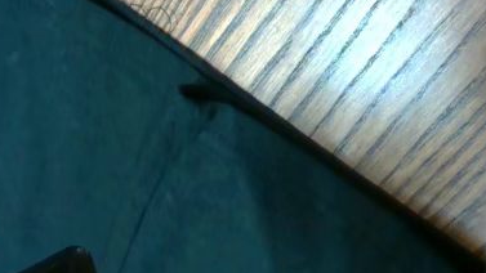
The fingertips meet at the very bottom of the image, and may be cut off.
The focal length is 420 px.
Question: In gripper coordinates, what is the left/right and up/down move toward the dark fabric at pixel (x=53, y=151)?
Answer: Left: 0.114 m; down: 0.027 m

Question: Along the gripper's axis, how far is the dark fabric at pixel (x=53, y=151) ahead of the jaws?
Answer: 0.103 m

